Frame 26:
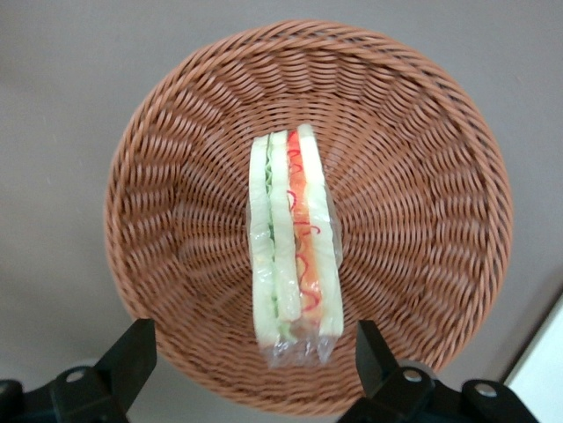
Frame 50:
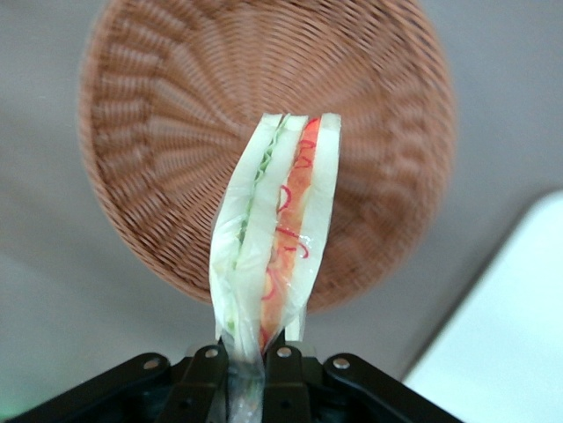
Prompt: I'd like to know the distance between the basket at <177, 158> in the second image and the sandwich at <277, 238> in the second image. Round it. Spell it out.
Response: Twenty-one centimetres

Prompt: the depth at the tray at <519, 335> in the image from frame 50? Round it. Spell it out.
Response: Thirty-two centimetres

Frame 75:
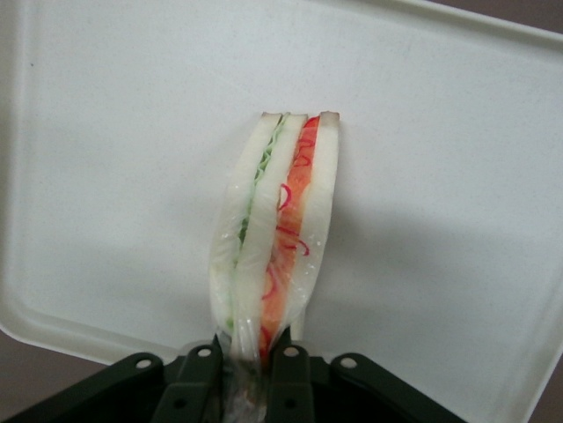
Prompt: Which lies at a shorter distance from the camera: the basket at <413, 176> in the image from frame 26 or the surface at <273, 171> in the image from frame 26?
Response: The surface at <273, 171> in the image from frame 26

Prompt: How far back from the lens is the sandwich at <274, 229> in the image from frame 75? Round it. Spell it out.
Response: Fourteen centimetres

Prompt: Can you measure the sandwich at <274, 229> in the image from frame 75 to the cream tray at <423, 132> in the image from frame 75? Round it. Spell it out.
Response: Twelve centimetres

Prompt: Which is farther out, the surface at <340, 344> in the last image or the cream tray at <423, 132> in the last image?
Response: The surface at <340, 344> in the last image

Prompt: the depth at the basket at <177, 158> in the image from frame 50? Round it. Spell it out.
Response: Thirty-two centimetres

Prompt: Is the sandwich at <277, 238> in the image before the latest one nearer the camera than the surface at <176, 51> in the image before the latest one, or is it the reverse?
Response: The sandwich at <277, 238> in the image before the latest one

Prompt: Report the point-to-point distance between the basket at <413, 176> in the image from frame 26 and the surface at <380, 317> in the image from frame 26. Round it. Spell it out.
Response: Twelve centimetres

